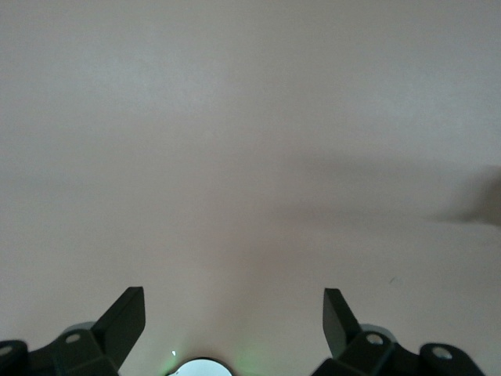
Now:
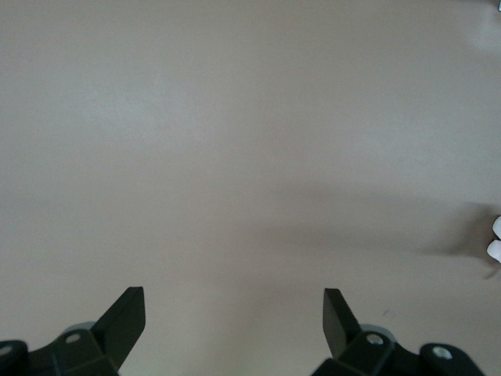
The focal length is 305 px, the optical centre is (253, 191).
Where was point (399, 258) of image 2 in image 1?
[408, 224]
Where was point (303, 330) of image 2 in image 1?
[306, 296]
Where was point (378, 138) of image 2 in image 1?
[389, 95]
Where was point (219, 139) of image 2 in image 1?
[217, 100]
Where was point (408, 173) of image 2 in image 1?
[421, 134]
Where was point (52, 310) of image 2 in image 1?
[61, 274]
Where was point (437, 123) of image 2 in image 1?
[457, 77]
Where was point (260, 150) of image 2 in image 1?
[260, 111]
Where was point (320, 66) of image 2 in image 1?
[326, 16]
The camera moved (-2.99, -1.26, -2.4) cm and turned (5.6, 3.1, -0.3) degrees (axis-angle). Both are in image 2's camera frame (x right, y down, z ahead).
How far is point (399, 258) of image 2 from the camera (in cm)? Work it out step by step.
Same point in image 1: (408, 224)
Lens distortion: small
Without the rotation = (408, 224) rotated by (-5.6, -3.1, 0.3) degrees = (390, 254)
Parallax in x = 390 − 399 = -9 px, too small to triangulate
Depth by eye ≈ 65.5 cm
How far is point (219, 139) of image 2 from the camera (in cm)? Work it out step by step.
Same point in image 1: (217, 100)
Lens distortion: small
Without the rotation = (217, 100) rotated by (-5.6, -3.1, 0.3) degrees = (202, 131)
Parallax in x = 202 − 219 = -17 px
Pixels from centre = 202 − 253 = -51 px
Depth = (focal length × move right − pixels from centre × move ahead) / parallax = (305 × (-2.99) − (-51) × (-2.4)) / (-17) = (-911.95 − 122.4) / (-17) = -1034.35 / (-17) = 60.8 cm
